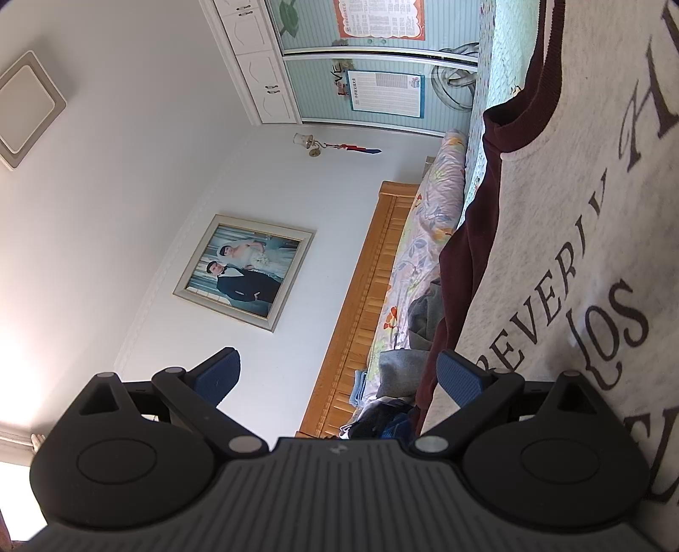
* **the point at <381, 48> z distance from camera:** 1.90 meters
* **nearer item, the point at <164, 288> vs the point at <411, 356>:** The point at <411, 356>
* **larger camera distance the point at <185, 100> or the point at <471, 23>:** The point at <185, 100>
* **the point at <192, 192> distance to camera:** 2.39 meters
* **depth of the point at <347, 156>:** 2.47 meters
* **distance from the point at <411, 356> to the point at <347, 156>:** 2.10 meters
